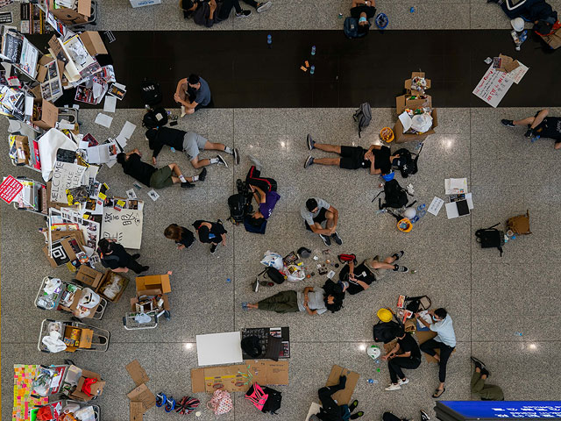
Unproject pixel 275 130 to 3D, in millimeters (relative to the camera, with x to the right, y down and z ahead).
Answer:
(-74, -1238, 5812)

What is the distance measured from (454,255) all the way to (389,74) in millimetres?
2990

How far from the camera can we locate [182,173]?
19.1 ft

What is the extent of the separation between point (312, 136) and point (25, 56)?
13.9ft

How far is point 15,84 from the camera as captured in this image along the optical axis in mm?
5332

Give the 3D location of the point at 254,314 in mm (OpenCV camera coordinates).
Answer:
(-397, 1595, 5781)

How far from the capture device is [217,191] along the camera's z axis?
19.0 ft

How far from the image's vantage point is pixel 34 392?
17.0 ft

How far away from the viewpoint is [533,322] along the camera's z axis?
5840 millimetres

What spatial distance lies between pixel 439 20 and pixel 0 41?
6448mm

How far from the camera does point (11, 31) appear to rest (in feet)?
18.0

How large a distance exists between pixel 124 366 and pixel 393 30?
663 centimetres

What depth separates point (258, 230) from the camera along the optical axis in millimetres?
5707

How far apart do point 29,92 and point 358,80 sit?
4889 millimetres

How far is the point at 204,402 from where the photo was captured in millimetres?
5770

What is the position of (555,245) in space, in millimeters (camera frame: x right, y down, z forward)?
(4262, 537, 5840)

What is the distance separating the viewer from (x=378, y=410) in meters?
5.80

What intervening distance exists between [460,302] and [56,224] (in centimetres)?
615
